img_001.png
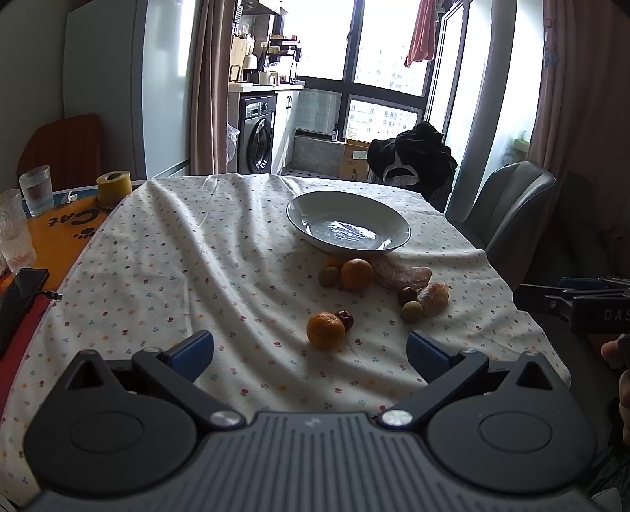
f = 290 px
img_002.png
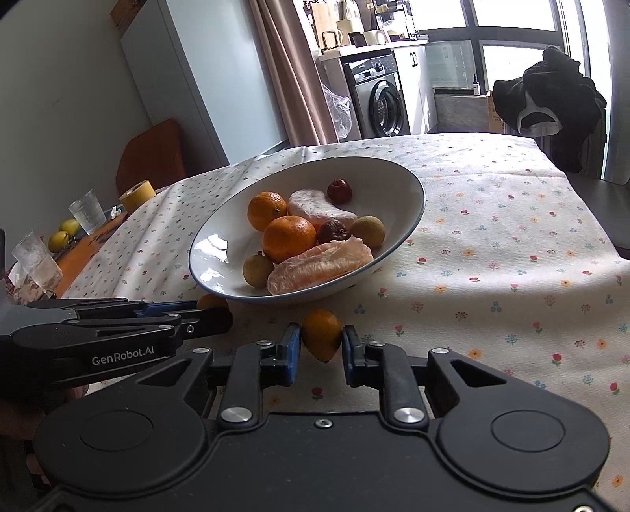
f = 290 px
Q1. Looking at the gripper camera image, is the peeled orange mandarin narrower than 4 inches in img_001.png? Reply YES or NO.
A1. YES

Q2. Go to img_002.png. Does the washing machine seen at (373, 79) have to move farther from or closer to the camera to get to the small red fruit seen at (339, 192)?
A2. closer

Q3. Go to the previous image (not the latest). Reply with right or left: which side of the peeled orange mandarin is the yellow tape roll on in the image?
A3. left

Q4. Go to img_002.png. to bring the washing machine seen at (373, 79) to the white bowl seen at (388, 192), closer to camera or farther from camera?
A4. closer

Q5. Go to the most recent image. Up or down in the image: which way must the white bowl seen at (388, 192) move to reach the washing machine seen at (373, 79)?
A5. up

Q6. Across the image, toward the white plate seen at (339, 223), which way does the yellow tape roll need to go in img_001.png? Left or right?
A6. right

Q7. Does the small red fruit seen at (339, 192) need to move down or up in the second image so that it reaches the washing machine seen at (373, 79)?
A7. up

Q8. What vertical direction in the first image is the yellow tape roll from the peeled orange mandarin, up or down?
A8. up

